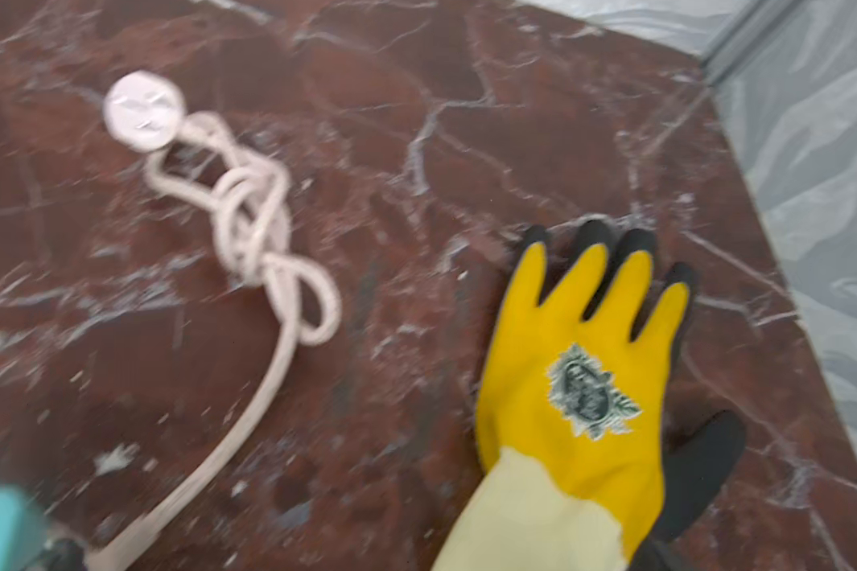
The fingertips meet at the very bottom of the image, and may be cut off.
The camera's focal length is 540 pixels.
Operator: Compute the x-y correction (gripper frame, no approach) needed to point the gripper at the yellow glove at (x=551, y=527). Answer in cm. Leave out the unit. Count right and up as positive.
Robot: [7.9, -10.1]
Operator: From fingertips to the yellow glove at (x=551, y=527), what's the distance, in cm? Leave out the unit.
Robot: 15.6
